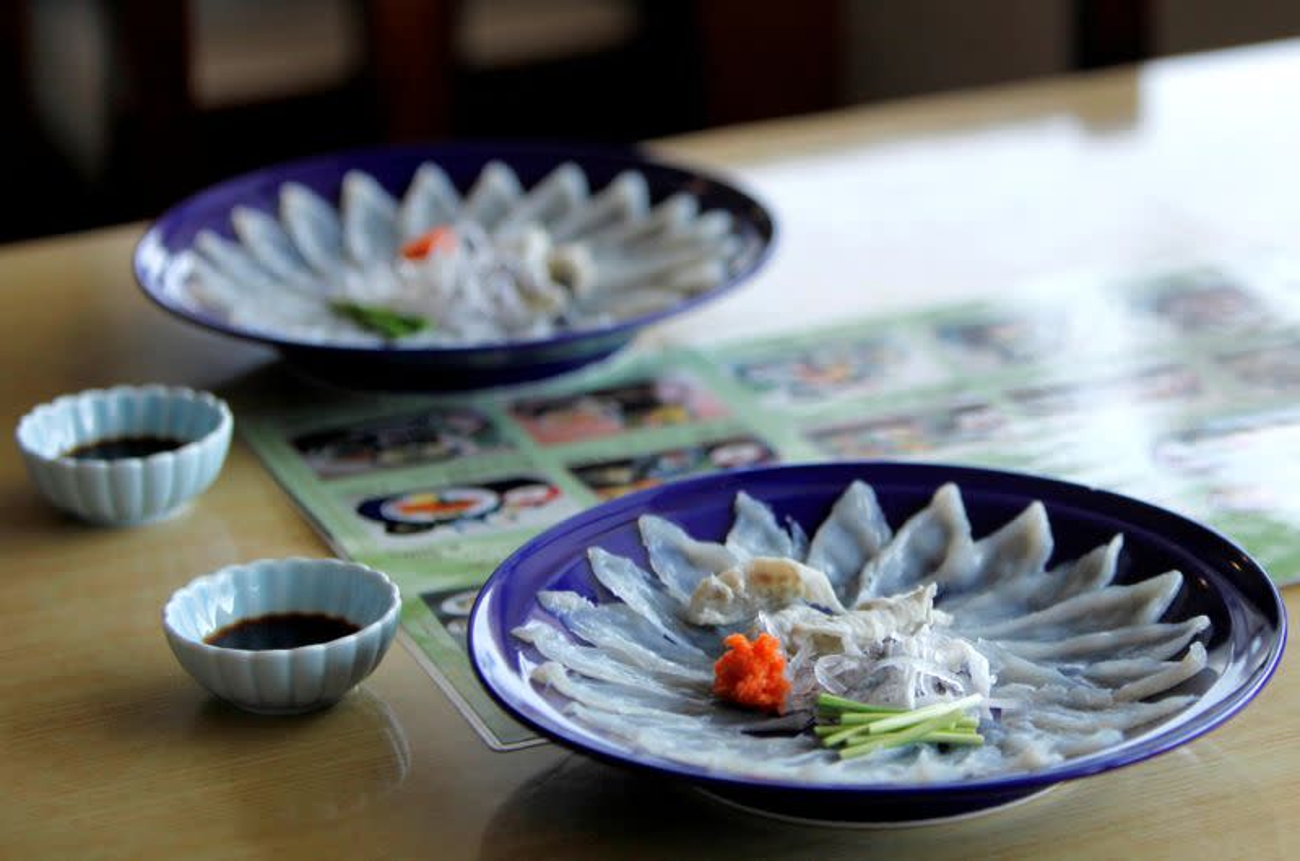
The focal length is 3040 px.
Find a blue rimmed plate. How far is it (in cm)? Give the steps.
Position in the image: (899, 496)
Endpoints: (470, 626), (1282, 613)
Size in the image = √((1282 - 470)² + (626 - 613)²) = 812 px
True size ≈ 27.4 cm
Depth = focal length × true size / size in the image = 3040 × 27.4 / 812 = 102.6 cm
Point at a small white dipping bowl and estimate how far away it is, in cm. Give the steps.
Position in the image: (283, 665)
Endpoints: (168, 642), (397, 621)
Size in the image = √((397 - 168)² + (642 - 621)²) = 230 px
True size ≈ 7.9 cm
Depth = focal length × true size / size in the image = 3040 × 7.9 / 230 = 104.4 cm
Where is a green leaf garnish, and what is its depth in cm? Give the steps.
Position in the image: (381, 319)
Endpoints: (330, 307), (428, 327)
Size in the image = √((428 - 330)² + (327 - 307)²) = 100 px
True size ≈ 4.4 cm
Depth = focal length × true size / size in the image = 3040 × 4.4 / 100 = 133.8 cm
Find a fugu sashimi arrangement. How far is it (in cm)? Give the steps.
Position in the image: (865, 647)
Endpoints: (514, 632), (1201, 647)
Size in the image = √((1201 - 514)² + (647 - 632)²) = 687 px
True size ≈ 22.9 cm
Depth = focal length × true size / size in the image = 3040 × 22.9 / 687 = 101.3 cm
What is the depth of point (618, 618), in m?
1.046
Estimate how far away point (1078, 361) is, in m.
1.334
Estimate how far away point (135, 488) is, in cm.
117.7
